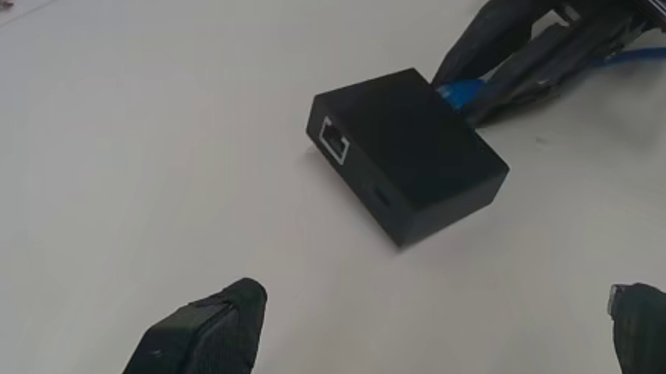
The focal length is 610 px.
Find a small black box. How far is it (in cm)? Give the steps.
Location: (400, 147)
Edges: (353, 86), (462, 218)
Span in the image = √((462 − 353)² + (218 − 86)²) = 171 px
Real span ≈ 6.0 cm
Depth = focal length × real span / span in the image = 610 × 6.0 / 171 = 21.4 cm
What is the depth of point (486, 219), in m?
0.218
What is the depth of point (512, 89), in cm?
22.2
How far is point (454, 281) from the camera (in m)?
0.201
